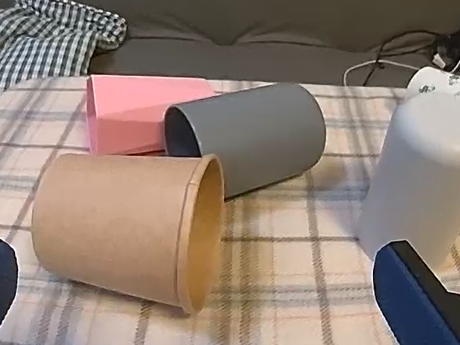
Give your best guess for how wide the brown paper cup located at [137, 226] is. Use centimeters. Return JSON.
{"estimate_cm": 7.0}
What's the camera's distance to the brown paper cup located at [137, 226] (centimeters)? Return JSON.
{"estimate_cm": 21.1}
What's the distance between the pink box located at [125, 107] and the dark grey cup located at [268, 134] (centimeters)? Return JSON.
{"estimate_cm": 10.2}
